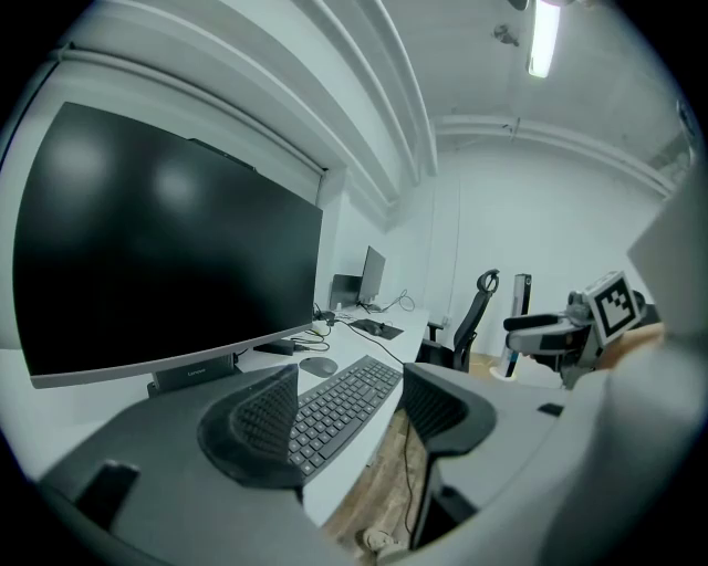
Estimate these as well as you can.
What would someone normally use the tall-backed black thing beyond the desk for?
Sitting on.
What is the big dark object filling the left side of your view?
It's a computer monitor with its screen dark.
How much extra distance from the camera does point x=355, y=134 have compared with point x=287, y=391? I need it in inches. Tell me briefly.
Close to 35.5 inches.
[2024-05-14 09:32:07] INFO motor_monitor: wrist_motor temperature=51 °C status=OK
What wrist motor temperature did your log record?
The log recorded a wrist motor temperature of 51 °C.
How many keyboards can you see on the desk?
Just one.
